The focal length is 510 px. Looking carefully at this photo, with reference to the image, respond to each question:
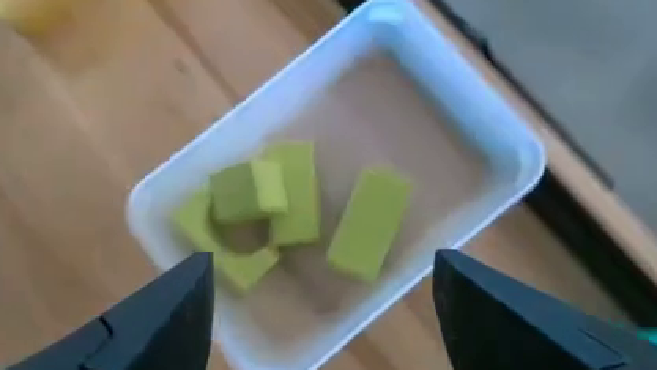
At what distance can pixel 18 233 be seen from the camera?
31.0 centimetres

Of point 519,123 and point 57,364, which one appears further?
point 519,123

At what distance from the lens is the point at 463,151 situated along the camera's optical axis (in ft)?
1.085

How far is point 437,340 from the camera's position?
12.40 inches

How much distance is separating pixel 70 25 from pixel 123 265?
170 mm

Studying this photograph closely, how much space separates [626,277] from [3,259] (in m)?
0.387

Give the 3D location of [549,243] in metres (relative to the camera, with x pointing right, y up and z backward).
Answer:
(0.135, -0.036, -0.328)

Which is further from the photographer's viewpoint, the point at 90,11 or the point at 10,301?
the point at 90,11

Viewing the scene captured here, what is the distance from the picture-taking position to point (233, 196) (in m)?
0.299

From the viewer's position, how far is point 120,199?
0.318 m

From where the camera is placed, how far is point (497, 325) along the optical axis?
0.272 ft

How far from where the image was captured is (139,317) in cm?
7.2

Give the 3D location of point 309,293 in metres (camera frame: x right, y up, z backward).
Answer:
(-0.012, -0.067, -0.315)

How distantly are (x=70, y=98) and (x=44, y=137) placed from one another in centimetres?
3.1

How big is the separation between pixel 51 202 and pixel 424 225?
23.9cm

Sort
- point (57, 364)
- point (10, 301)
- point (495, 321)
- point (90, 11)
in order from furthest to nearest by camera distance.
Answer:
1. point (90, 11)
2. point (10, 301)
3. point (495, 321)
4. point (57, 364)

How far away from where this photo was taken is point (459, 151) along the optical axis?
0.331 meters

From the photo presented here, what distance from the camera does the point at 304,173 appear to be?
0.978 ft

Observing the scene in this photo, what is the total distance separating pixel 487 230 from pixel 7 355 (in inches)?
12.16

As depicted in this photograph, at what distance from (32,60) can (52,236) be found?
12.3cm

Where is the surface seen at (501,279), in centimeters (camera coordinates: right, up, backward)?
(3.0, -1.6, -9.2)

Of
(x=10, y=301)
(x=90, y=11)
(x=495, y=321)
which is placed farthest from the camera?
(x=90, y=11)

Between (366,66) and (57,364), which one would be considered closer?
(57,364)
